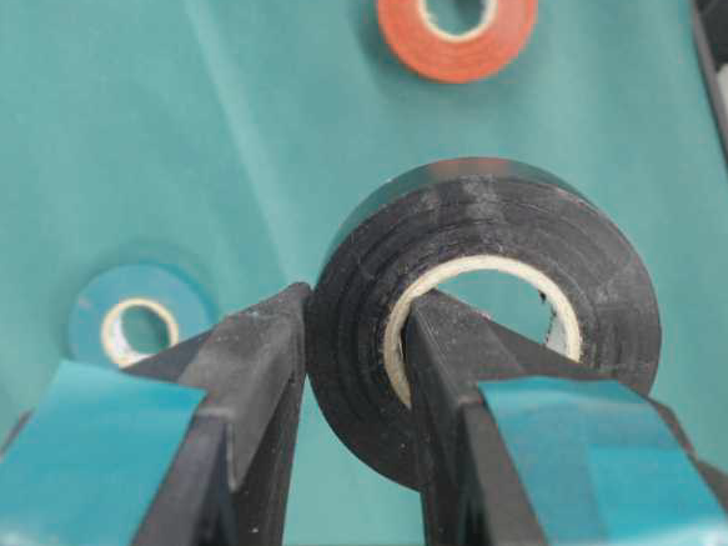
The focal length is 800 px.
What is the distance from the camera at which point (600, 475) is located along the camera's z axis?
3.08 inches

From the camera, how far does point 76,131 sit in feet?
1.316

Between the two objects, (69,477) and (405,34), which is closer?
(69,477)

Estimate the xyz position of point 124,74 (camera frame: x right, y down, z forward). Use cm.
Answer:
(-12.1, -10.0, 39.7)

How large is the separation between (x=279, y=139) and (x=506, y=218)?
28.3cm

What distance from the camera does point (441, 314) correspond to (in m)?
0.135

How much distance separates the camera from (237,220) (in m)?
0.410

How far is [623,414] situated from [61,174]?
36.9 cm

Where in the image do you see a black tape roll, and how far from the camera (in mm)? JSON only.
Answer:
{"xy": [485, 233], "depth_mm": 137}

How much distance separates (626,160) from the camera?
410mm

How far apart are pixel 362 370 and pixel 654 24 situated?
0.324 meters

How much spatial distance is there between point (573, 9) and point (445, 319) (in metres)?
0.314

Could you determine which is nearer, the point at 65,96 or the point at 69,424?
the point at 69,424

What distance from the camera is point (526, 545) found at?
70 mm

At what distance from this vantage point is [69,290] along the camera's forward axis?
0.413 meters

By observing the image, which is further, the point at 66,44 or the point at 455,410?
the point at 66,44

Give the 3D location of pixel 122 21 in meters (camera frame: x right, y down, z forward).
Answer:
(-0.120, -0.125, 0.394)

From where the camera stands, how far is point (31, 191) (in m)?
0.405
